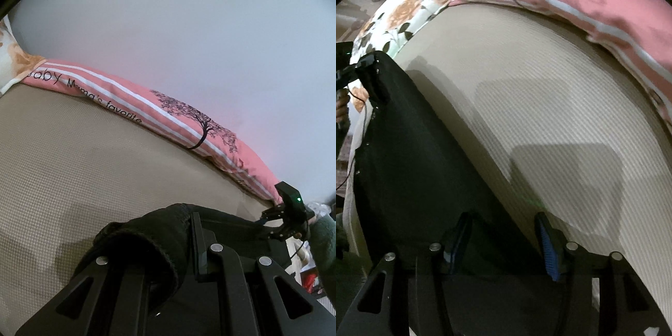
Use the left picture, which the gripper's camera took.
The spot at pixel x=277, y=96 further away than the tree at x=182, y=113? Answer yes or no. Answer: Yes
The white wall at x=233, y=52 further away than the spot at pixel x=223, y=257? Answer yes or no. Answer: Yes
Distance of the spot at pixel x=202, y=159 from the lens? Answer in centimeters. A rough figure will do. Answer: The depth is 37 cm.
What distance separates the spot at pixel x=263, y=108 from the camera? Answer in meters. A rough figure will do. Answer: Its depth is about 0.43 m.
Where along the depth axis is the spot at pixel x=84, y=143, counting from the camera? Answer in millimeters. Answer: The spot at pixel x=84, y=143 sits about 204 mm away.
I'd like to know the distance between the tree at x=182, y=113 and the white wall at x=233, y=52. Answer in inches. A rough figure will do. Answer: Roughly 10 in in a straight line.
